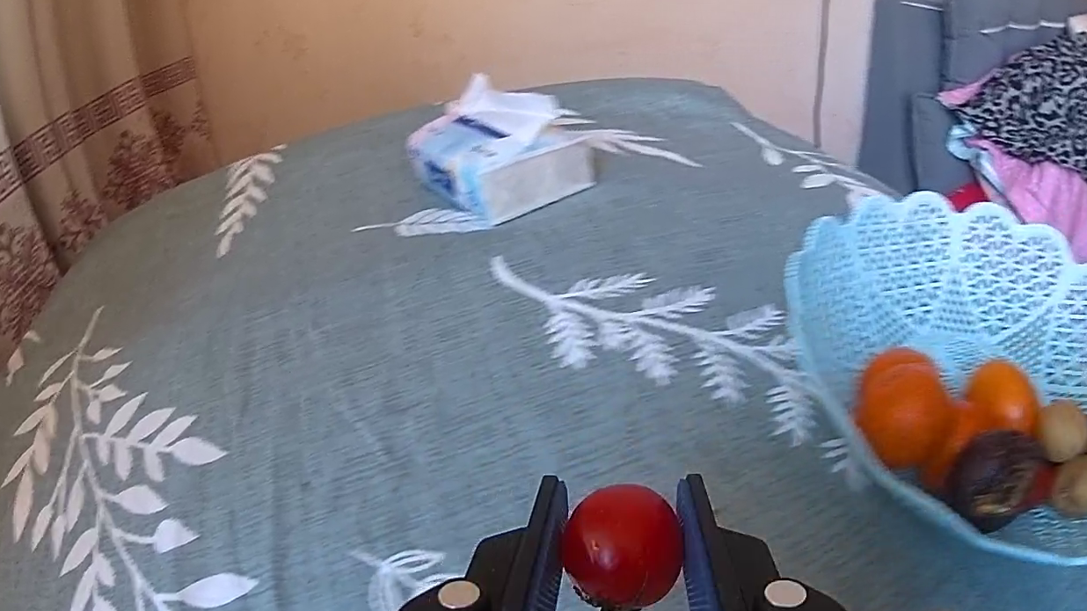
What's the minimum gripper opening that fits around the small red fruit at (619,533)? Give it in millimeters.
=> ~25 millimeters
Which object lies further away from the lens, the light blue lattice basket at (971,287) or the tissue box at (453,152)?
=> the tissue box
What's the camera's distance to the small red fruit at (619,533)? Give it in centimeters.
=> ~10.4 centimeters
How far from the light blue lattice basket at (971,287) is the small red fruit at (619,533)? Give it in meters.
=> ~0.266 meters
